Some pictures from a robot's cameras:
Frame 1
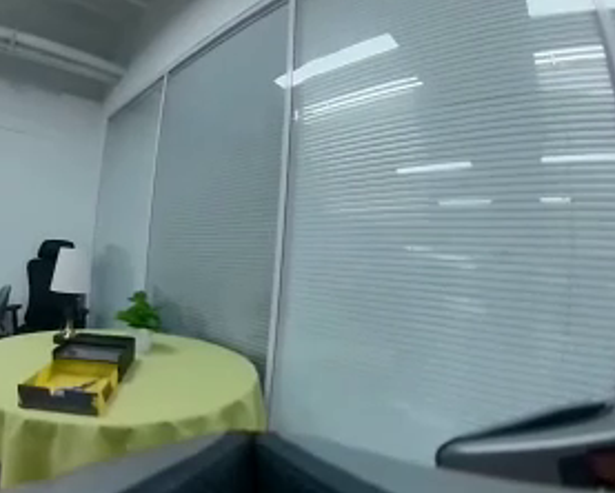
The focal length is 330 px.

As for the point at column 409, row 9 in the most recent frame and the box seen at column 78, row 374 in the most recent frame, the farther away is the point at column 409, row 9 in the most recent frame.
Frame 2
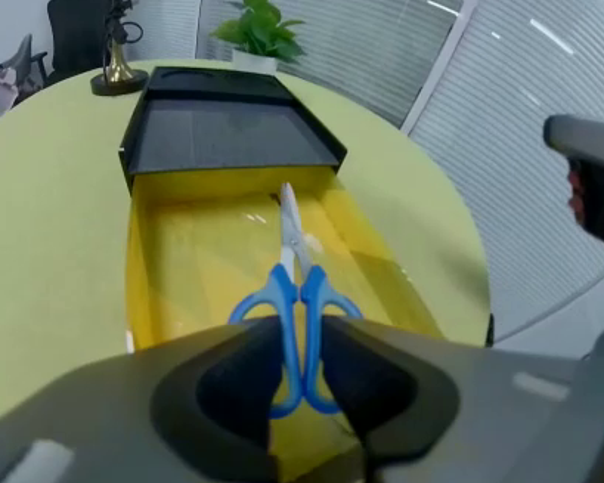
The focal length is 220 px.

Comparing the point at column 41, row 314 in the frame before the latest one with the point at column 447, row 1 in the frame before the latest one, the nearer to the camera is the point at column 447, row 1 in the frame before the latest one.
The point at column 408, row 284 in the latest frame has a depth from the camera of 7 in.
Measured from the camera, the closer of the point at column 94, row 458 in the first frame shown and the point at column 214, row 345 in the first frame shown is the point at column 94, row 458 in the first frame shown.
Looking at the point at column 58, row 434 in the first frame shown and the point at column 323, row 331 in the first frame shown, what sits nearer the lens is the point at column 58, row 434 in the first frame shown.
